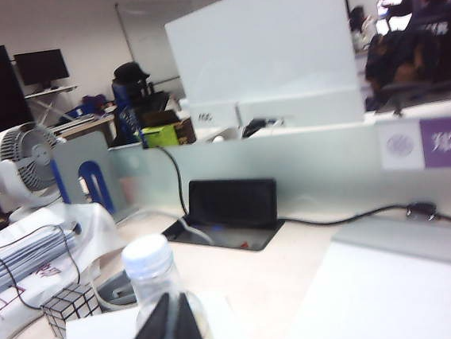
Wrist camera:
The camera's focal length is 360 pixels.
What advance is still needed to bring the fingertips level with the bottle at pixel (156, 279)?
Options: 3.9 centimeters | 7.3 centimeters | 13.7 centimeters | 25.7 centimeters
13.7 centimeters
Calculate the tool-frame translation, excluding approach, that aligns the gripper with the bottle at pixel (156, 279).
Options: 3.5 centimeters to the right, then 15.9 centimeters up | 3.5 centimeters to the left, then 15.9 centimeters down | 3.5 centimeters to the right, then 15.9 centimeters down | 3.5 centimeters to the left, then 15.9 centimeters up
3.5 centimeters to the left, then 15.9 centimeters down
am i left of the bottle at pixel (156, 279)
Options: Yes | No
No
